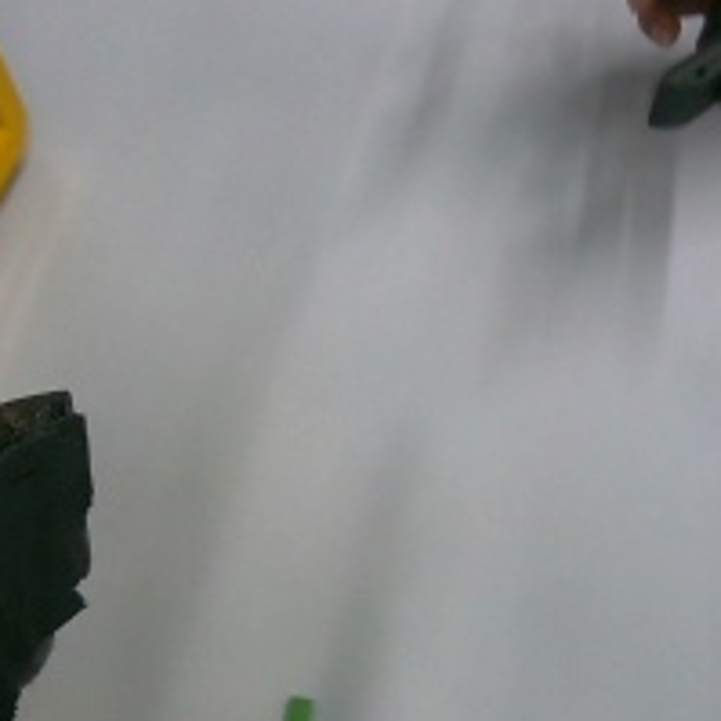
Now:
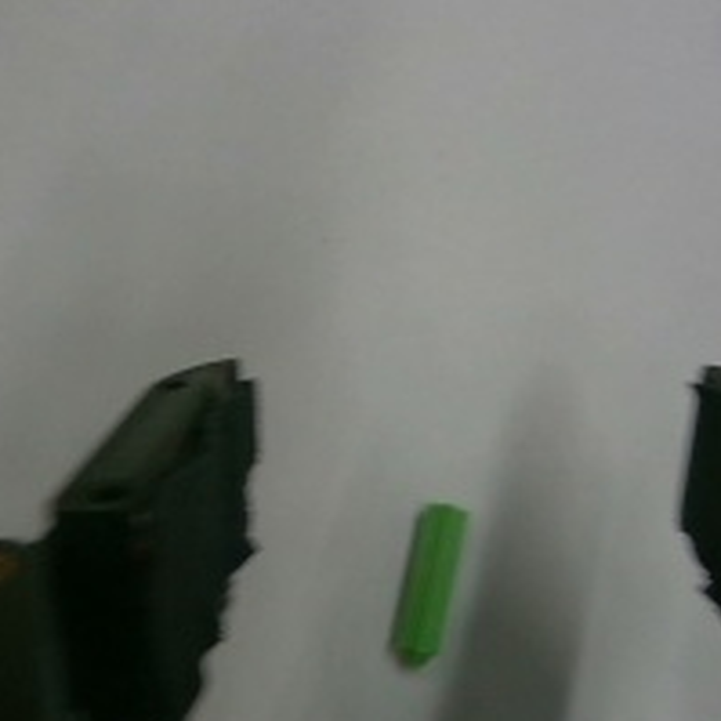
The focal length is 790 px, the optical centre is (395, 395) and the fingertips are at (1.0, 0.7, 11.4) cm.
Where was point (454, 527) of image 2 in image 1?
[306, 709]
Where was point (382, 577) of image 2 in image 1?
out of view
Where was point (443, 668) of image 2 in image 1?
out of view
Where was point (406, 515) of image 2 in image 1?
[280, 701]
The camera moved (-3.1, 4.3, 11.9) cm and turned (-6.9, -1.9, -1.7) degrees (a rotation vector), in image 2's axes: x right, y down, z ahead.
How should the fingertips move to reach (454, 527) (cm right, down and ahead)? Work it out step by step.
Same point in image 1: (306, 709)
Lens distortion: small
Without the rotation = (306, 709) rotated by (6.9, 1.9, 1.7) degrees = (328, 600)
Shift in x = 328 - 454 = -126 px
Pixels from centre = 328 - 395 = -67 px
Depth = (focal length * move right - pixels from centre * move ahead) / shift = (790 * (-3.1) - (-67) * 11.9) / (-126) = (-2449 - (-797.3)) / (-126) = -1651.7 / (-126) = 13.1 cm
Right of the camera = (x - centre x) * depth / focal length = (454 - 395) * 13.1 / 790 = 1.0 cm
Down from the camera = (y - centre y) * depth / focal length = (527 - 395) * 13.1 / 790 = 2.2 cm
From the fingertips = (right, down, depth) - fingertips = (1.0, 2.2, 13.1) - (1.0, 0.7, 11.4) = (0.0, 1.5, 1.7) cm
Would the fingertips close on that exact spot? no
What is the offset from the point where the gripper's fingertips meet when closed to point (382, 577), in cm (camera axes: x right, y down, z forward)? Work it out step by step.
Same point in image 1: out of view, so can't triangulate
Estimated depth ~ 12.9 cm
Right of the camera = (x - centre x) * depth / focal length = (382 - 395) * 12.9 / 790 = -0.2 cm
Down from the camera = (y - centre y) * depth / focal length = (577 - 395) * 12.9 / 790 = 3.0 cm
From the fingertips = (right, down, depth) - fingertips = (-0.2, 3.0, 12.9) - (1.0, 0.7, 11.4) = (-1.2, 2.3, 1.5) cm
Would the fingertips close on that exact spot? no
